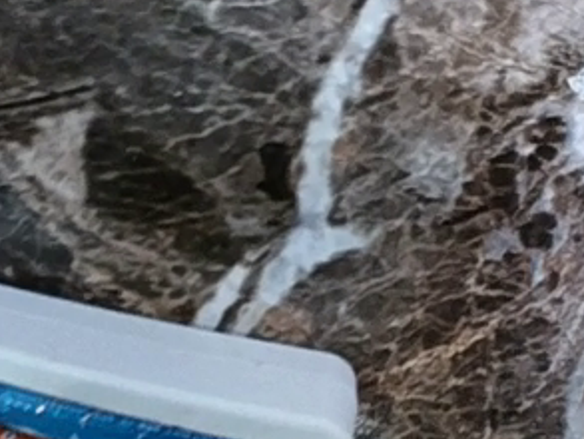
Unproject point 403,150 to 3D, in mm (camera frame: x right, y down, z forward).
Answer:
(16, -9, 95)

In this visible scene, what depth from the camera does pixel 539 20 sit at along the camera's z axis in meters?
0.087

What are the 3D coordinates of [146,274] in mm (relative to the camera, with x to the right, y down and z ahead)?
(-22, 9, 104)

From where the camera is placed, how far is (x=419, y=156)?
9.5 cm

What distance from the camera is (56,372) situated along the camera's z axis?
0.088m

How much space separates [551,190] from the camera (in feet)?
0.311

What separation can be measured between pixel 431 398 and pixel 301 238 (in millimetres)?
35

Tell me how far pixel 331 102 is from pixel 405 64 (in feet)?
0.038

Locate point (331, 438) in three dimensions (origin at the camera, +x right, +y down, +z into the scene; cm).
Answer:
(0.6, 2.9, 8.9)

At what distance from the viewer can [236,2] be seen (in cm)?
8.9

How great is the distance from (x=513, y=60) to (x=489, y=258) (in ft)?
0.094

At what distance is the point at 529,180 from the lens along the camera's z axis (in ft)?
0.310

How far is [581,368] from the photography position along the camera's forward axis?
104 mm

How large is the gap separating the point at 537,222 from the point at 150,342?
0.059 m

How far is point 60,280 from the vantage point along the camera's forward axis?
10.6cm

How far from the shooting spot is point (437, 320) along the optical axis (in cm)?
10.3

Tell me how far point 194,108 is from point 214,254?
22mm
